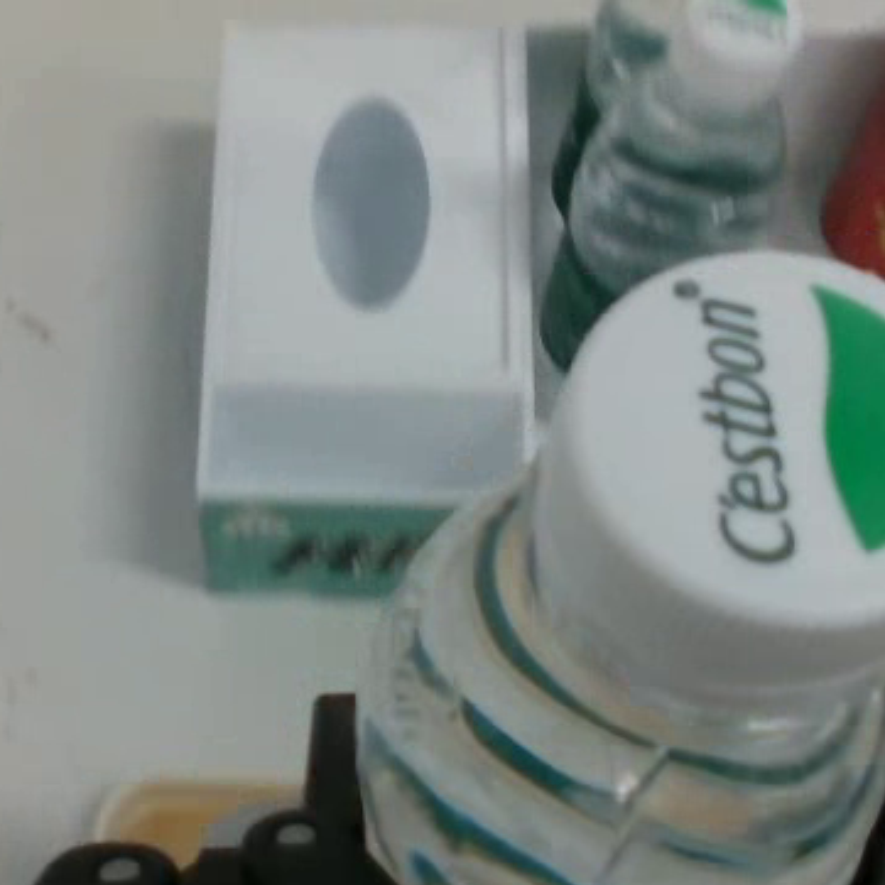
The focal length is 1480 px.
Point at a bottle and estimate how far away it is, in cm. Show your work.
Pixel: (685, 160)
Opposite edges: (584, 160), (770, 212)
Size in the image = √((770 - 584)² + (212 - 160)²) = 193 px
Real size ≈ 5.7 cm
Depth = focal length × real size / size in the image = 1480 × 5.7 / 193 = 43.7 cm
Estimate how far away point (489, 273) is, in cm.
48.9
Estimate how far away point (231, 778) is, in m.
0.482
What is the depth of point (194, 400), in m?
0.557
